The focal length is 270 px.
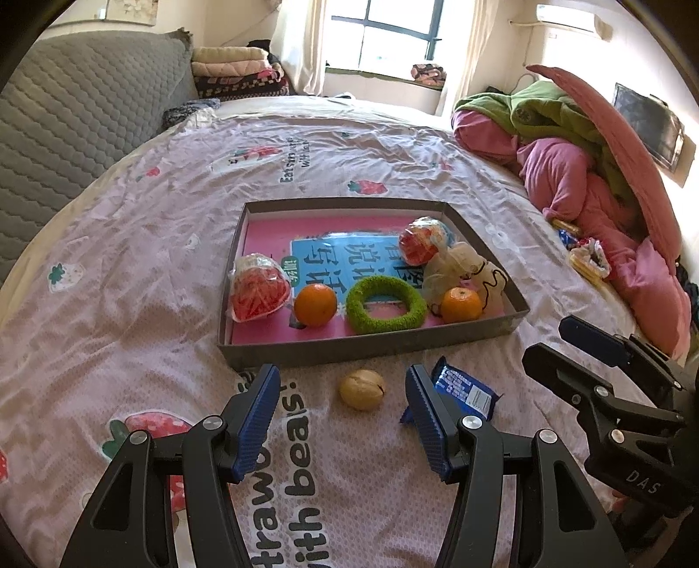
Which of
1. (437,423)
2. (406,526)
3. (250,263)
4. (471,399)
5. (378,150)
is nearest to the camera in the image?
(437,423)

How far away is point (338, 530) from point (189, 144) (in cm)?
78.8

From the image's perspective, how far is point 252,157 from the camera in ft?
1.592

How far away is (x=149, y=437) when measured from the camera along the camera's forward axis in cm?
6.1

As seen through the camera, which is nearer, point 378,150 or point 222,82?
point 378,150

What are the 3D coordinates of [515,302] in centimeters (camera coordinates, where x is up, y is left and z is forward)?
(-0.3, -19.1, 26.0)

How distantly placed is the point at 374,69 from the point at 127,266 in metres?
2.901

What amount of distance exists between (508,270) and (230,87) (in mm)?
1852

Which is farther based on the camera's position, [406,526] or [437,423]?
[406,526]

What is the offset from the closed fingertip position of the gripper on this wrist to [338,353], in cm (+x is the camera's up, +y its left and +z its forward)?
(-0.8, 0.5, 8.2)

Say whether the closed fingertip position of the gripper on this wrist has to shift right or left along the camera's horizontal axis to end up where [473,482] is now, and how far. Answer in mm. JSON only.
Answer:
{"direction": "right", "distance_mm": 33}

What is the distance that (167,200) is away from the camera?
0.354 m

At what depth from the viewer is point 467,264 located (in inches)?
10.12

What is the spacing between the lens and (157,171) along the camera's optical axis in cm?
42.4

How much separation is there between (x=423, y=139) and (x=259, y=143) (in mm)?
513

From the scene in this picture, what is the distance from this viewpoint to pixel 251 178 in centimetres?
42.7

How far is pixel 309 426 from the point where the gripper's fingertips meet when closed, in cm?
7.3

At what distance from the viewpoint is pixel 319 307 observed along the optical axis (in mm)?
223

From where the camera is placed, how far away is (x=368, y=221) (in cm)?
36.7

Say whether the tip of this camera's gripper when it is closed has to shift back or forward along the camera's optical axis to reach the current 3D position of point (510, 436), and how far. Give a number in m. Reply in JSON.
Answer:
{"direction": "back", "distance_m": 0.061}

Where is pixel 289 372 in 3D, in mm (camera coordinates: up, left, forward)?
(-60, 46, 216)

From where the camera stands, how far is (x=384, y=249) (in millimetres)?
327

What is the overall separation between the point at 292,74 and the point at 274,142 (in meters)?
1.955

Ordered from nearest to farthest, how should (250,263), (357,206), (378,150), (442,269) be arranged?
(250,263)
(442,269)
(357,206)
(378,150)

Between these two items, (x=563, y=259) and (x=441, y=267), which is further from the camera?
(x=563, y=259)

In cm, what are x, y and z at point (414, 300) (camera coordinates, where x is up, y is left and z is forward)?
(-0.1, -6.5, 24.6)

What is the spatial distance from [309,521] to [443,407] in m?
0.135
